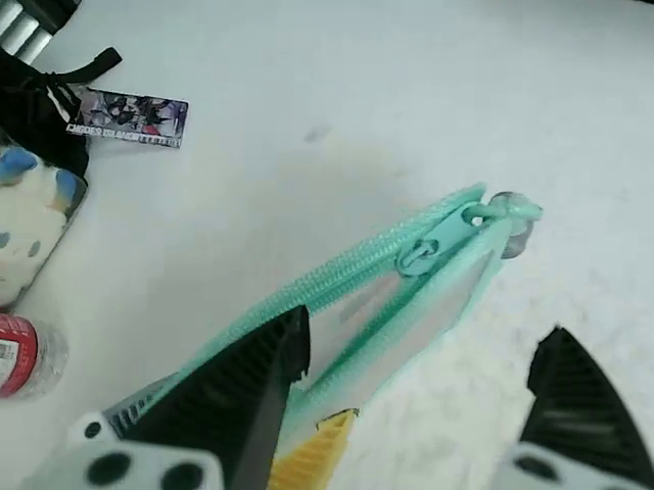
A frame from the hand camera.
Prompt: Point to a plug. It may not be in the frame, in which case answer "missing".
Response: missing

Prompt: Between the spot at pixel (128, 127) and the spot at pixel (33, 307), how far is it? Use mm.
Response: Around 180 millimeters.

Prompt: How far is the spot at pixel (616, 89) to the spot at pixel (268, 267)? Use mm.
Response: Around 296 millimeters, point to point.

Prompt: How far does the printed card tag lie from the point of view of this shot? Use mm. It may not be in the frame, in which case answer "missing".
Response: 421 millimeters, roughly.

